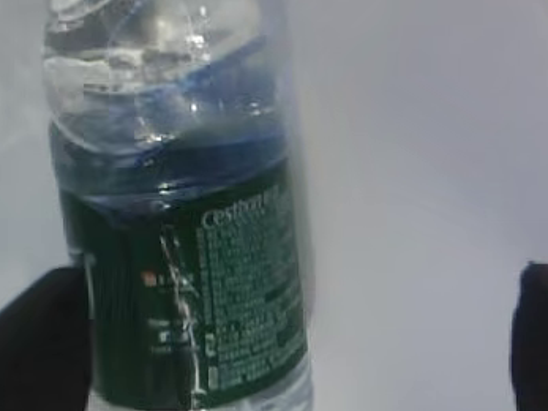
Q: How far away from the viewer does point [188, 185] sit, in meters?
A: 0.180 meters.
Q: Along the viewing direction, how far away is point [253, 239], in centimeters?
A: 18.8 centimeters.
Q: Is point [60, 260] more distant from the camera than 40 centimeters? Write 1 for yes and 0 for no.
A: 0
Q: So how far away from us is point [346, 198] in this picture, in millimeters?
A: 239 millimeters.
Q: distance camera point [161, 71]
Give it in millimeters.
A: 179 millimeters.
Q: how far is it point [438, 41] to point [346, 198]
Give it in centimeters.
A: 5.5 centimeters.
